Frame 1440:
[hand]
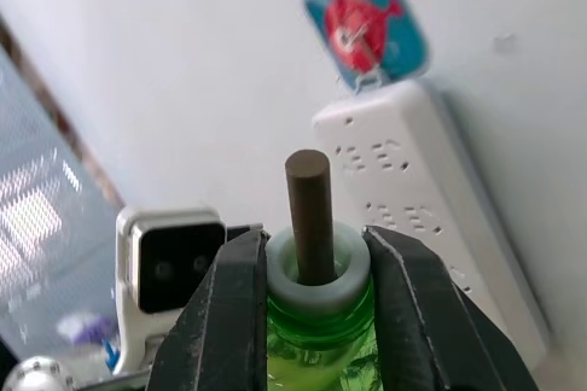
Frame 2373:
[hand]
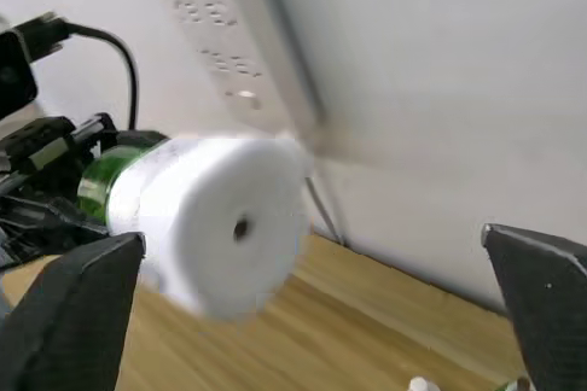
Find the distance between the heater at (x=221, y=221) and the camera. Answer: 14.1 cm
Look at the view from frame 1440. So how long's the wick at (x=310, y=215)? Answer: 2.6 cm
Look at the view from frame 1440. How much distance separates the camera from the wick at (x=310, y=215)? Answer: 8.2 cm
